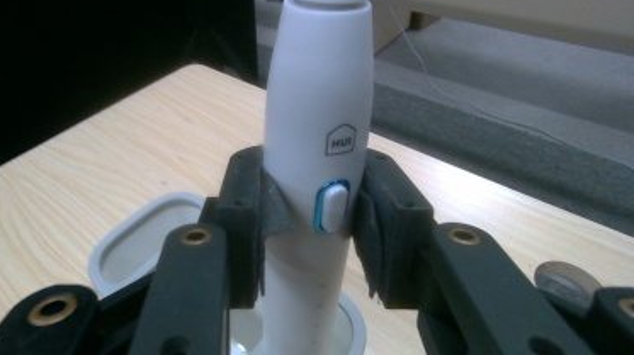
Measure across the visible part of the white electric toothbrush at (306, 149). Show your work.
Actual size ≈ 2.5 cm
Endpoints: (263, 146), (365, 154)
Size in the image = √((365 − 263)² + (154 − 146)²) = 102 px
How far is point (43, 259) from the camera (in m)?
0.340
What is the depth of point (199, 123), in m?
0.484
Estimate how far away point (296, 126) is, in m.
0.083
